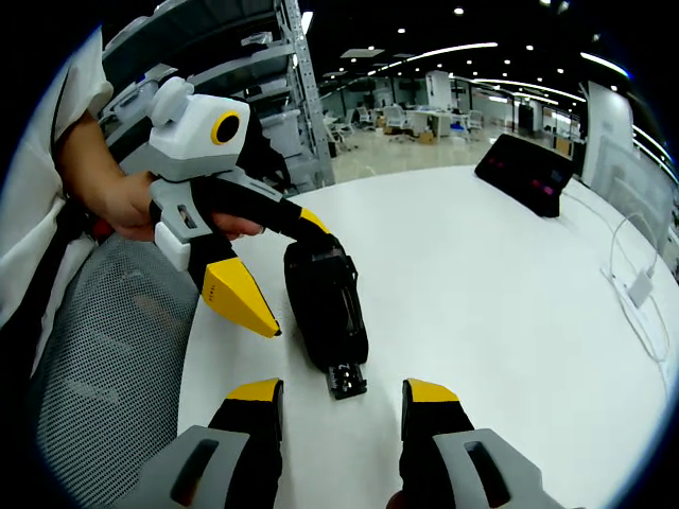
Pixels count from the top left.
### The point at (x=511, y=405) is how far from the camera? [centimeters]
11.2 cm

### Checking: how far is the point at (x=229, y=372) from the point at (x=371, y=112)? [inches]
211.5 in

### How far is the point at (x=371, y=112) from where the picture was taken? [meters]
4.090 m

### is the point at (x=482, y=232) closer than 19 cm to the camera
no

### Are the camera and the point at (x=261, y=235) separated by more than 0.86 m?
no

